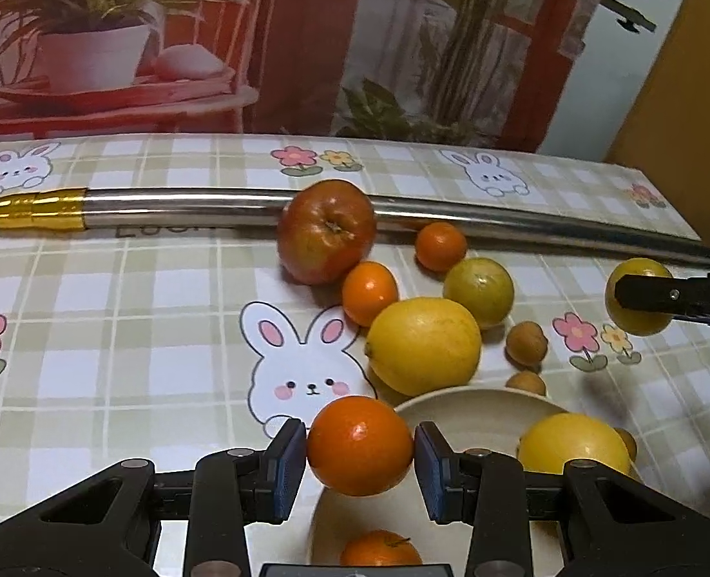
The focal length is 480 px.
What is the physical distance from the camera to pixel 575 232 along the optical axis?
1.285ft

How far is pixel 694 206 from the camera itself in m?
0.57

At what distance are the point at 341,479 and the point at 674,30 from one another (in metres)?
0.71

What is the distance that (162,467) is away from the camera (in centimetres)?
20.6

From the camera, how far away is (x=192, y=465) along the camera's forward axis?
0.21 metres

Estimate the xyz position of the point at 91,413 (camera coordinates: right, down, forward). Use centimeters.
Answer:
(-13.7, 6.3, 21.6)

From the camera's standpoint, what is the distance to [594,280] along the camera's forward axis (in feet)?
1.27

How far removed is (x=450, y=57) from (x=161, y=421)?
0.62 metres

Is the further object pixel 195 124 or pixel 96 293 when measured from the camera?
pixel 195 124

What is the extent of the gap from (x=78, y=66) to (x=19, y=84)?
0.09 m

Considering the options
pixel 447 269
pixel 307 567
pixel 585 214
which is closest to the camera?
pixel 307 567

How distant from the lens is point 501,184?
47.0cm

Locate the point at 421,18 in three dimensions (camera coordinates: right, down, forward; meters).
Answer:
(0.090, -0.368, 0.576)

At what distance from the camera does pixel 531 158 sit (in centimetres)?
54.6

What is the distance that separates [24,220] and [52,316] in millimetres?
88

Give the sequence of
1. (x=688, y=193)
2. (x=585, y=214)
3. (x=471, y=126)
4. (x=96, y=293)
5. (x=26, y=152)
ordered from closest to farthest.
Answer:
(x=96, y=293) < (x=26, y=152) < (x=585, y=214) < (x=688, y=193) < (x=471, y=126)

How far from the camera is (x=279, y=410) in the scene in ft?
0.80

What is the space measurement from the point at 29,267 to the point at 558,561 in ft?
1.19

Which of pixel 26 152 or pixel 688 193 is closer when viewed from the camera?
pixel 26 152

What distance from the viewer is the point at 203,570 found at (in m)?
0.06

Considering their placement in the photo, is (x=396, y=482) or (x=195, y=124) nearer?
(x=396, y=482)

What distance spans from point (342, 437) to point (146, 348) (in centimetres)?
16.1

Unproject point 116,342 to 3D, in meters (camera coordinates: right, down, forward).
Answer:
(-0.137, 0.029, 0.250)
